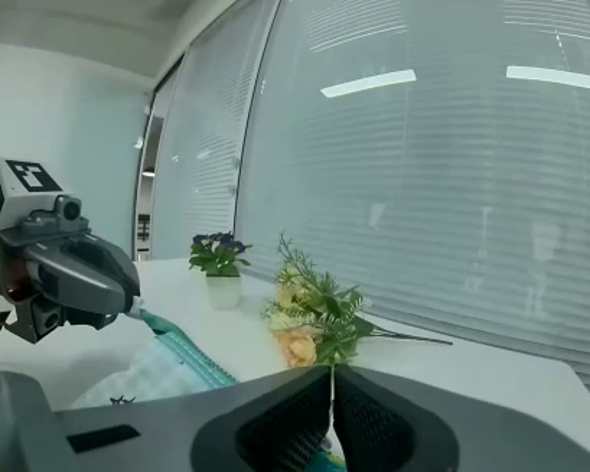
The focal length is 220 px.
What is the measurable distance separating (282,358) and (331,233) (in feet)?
1.091

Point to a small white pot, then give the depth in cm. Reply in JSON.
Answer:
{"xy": [224, 293], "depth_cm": 40.1}

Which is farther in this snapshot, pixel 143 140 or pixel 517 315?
pixel 143 140

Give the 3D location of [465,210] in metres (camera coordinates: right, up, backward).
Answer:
(0.313, 0.056, -0.331)

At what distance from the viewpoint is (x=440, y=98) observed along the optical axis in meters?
0.357

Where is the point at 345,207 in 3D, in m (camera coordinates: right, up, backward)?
(0.118, 0.069, -0.504)

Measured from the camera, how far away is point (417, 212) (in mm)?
394

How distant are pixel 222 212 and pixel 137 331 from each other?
22.88 inches

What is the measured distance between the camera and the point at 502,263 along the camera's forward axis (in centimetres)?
28.0

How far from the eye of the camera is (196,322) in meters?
0.348

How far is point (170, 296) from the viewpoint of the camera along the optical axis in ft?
1.490

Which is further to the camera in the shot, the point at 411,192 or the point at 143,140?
the point at 143,140

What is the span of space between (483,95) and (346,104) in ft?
1.040

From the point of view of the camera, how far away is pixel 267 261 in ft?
2.198

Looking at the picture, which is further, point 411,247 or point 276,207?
point 276,207

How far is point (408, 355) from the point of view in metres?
0.263

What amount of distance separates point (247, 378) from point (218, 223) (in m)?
0.702

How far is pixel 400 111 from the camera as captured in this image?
16.42 inches
